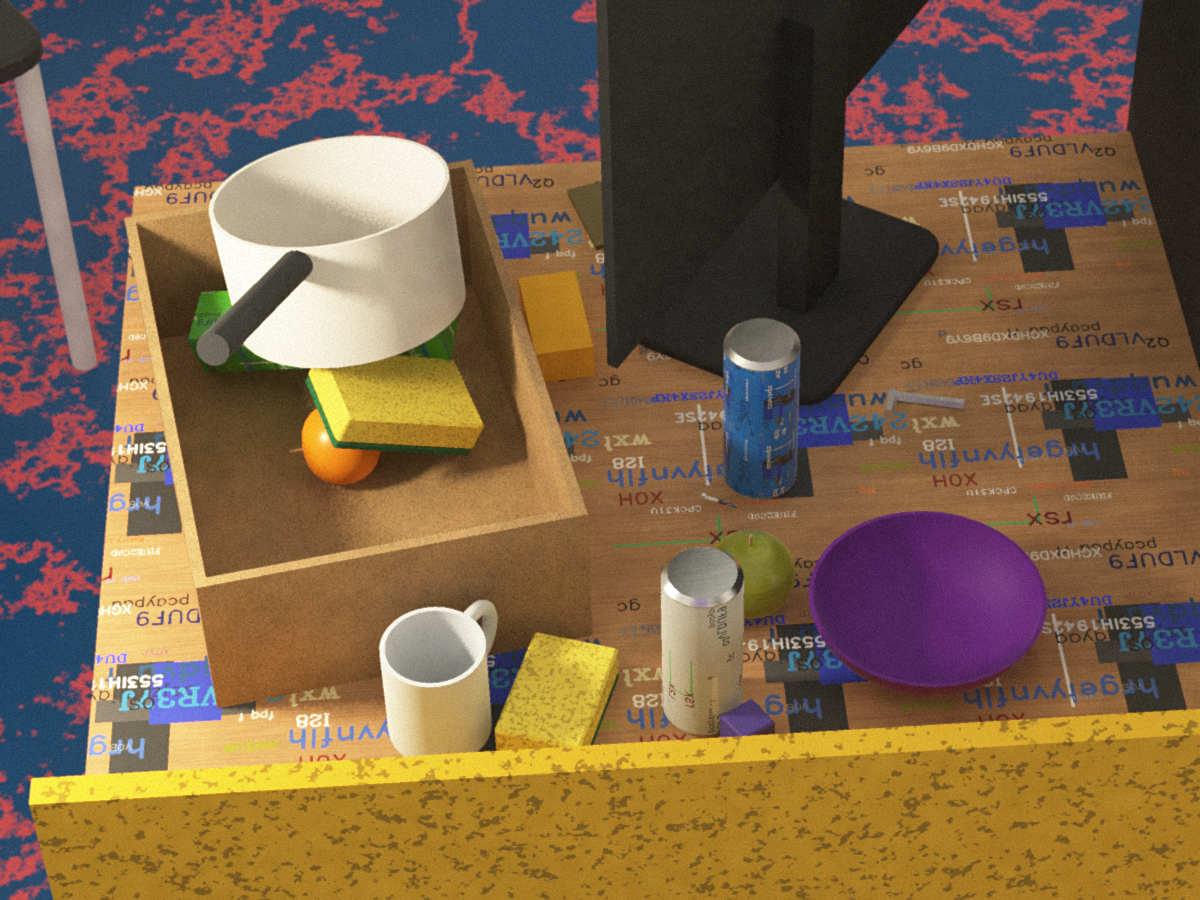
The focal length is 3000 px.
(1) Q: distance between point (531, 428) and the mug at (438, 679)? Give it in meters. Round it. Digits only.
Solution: 0.2
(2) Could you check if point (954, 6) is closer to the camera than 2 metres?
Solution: no
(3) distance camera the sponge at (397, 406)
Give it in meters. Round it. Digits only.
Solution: 2.1
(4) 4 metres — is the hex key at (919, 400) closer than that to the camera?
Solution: yes
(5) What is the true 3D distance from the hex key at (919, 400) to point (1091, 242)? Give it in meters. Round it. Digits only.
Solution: 0.2
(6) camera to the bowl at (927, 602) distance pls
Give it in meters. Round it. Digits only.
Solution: 2.1
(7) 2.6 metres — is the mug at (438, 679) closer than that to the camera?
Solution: yes
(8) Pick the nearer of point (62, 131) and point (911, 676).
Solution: point (911, 676)
